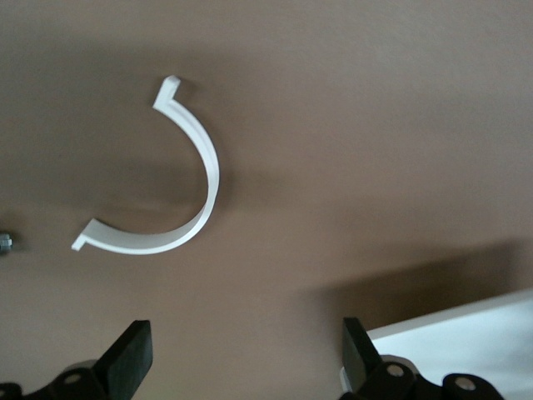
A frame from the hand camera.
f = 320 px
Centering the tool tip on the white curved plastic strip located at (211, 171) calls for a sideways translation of 1.6 inches to the left.
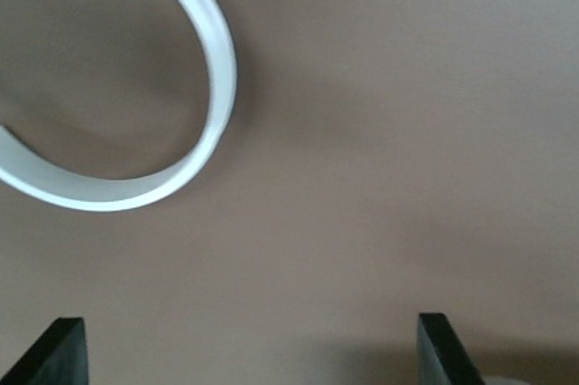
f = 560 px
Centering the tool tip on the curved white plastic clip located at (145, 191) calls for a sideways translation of 2.9 inches to the left.
